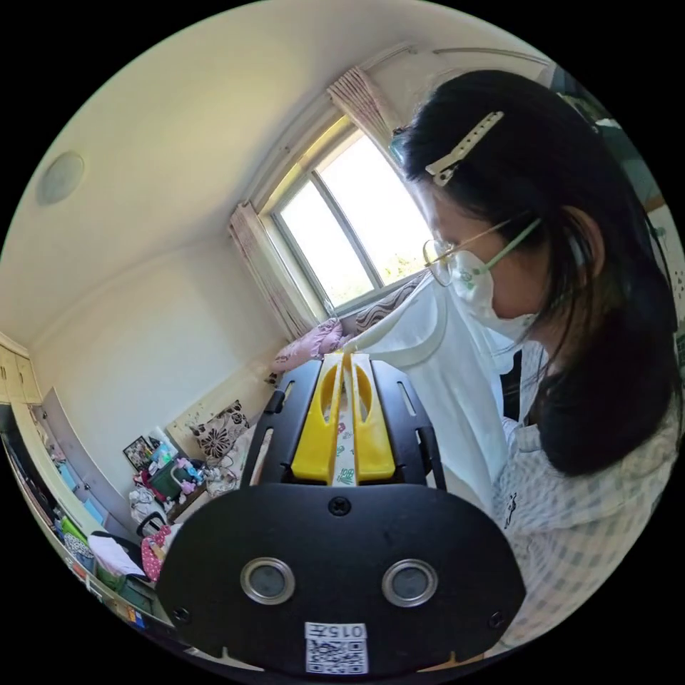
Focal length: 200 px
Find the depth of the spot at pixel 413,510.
0.04m

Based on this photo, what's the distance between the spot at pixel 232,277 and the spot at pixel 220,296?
0.32m

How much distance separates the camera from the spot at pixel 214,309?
2.17m

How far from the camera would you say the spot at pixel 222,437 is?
1.86m

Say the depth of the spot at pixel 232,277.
2.32m

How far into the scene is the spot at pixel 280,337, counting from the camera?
2.64m

